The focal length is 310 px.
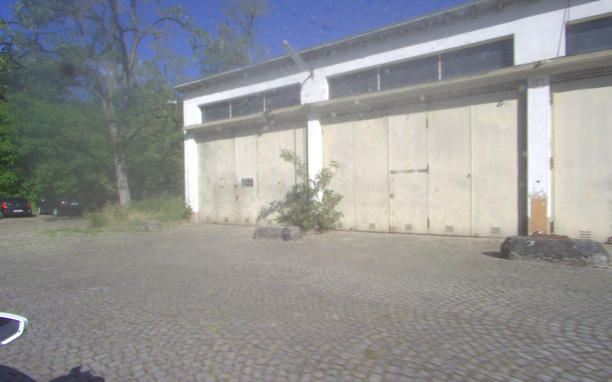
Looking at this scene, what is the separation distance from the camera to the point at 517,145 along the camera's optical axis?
7.64 meters

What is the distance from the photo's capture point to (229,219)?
40.9ft

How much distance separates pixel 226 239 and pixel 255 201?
3.27m

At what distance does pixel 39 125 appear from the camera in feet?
90.0

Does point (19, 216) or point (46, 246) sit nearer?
point (46, 246)

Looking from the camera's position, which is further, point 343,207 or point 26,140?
point 26,140

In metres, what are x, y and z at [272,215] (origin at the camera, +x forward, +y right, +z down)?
(11.39, -1.23, 0.86)

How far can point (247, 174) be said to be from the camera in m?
12.0

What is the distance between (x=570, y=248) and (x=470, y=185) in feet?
10.1

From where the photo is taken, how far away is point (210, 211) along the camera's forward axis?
42.8ft

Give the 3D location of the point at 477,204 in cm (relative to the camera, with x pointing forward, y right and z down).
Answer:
(808, 441, 32)

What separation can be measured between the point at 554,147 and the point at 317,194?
19.5 ft

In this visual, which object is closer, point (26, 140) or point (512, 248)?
point (512, 248)

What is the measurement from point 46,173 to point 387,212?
32.1 meters

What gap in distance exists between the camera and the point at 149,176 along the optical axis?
51.0m

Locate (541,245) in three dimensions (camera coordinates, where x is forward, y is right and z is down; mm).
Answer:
(5472, 4110, 920)

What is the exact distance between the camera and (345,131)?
9.95 meters

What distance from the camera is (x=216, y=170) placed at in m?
12.8

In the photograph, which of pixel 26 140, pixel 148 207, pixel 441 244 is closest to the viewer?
pixel 441 244

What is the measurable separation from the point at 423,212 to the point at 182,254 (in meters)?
6.30

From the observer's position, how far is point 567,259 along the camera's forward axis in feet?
17.2

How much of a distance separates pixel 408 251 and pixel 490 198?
2911 mm

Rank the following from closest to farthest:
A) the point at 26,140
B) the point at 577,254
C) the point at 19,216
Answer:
1. the point at 577,254
2. the point at 19,216
3. the point at 26,140
